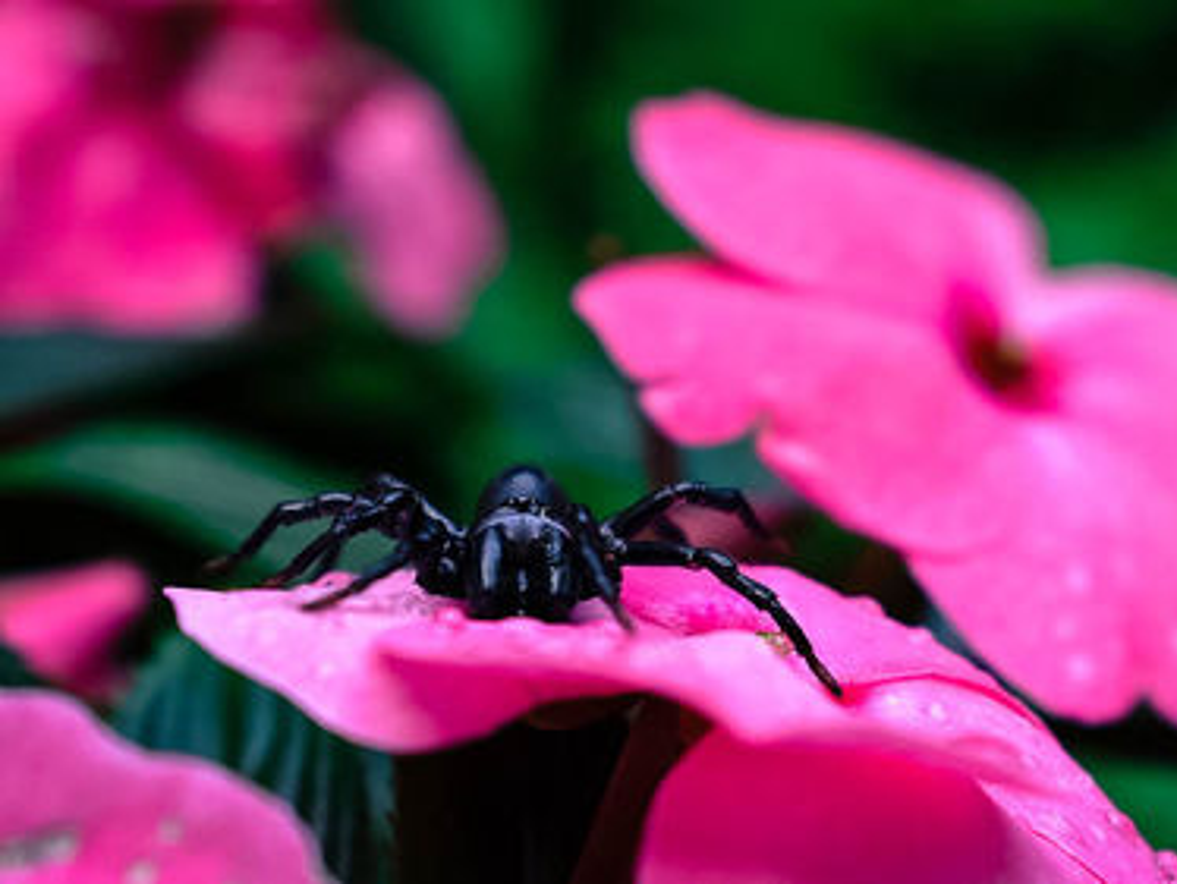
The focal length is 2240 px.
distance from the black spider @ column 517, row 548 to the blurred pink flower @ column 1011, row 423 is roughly fifty-seven millimetres
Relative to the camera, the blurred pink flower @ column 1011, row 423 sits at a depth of one hundred fifty-four millimetres.
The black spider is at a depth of one hundred five millimetres.
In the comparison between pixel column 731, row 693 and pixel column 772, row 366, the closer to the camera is pixel column 731, row 693.
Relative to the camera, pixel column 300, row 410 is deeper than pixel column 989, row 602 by sixty-seven millimetres.
